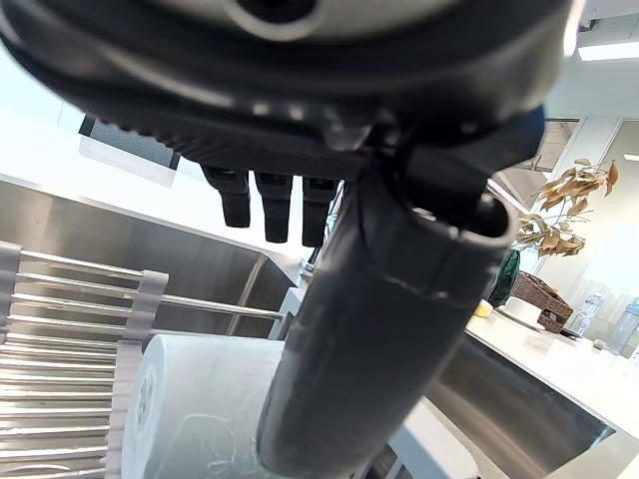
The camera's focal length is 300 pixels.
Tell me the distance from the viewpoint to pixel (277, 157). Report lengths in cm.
7.3 centimetres.
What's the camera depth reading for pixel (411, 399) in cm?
6.7 centimetres.
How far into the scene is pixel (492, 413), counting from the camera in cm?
43.2 centimetres.
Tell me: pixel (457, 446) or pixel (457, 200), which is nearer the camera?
Pixel (457, 200).
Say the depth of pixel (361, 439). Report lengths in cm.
7.5 centimetres.
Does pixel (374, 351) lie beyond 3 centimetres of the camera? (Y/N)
Y.
